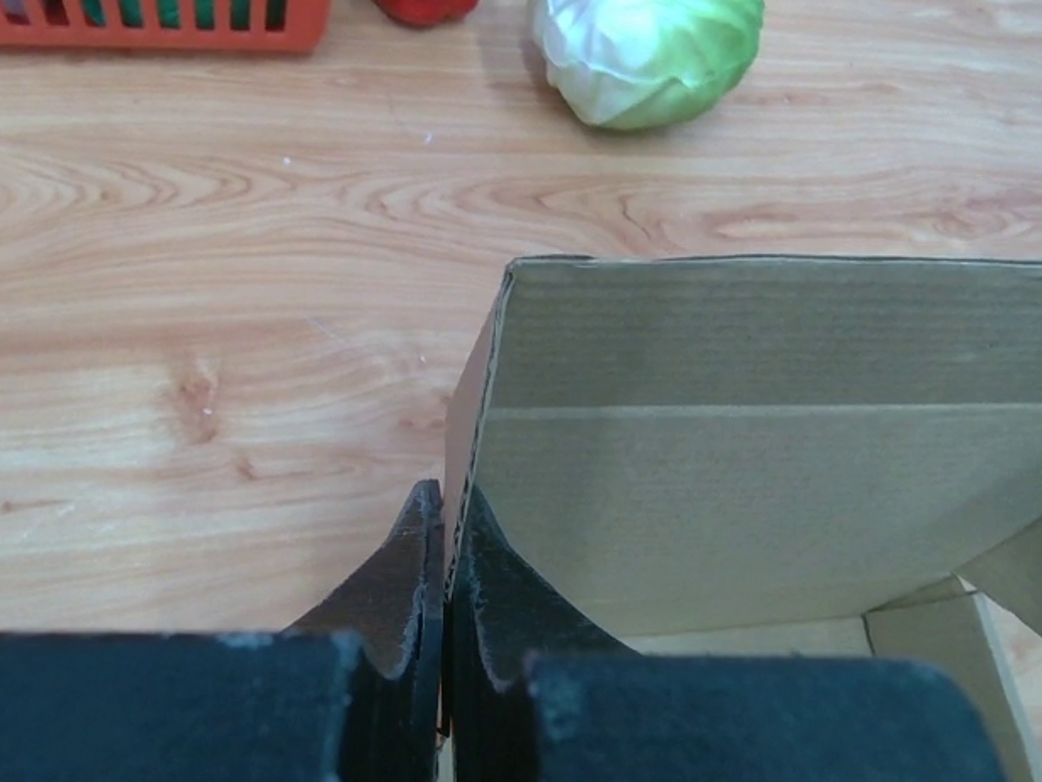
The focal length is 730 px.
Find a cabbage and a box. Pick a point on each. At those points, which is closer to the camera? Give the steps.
Cabbage: at (648, 58), depth ≈ 29.4 cm
Box: at (782, 444), depth ≈ 14.6 cm
Comparison: 14.6 < 29.4
Answer: box
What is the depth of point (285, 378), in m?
0.273
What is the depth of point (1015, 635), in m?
0.282
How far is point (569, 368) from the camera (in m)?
0.118
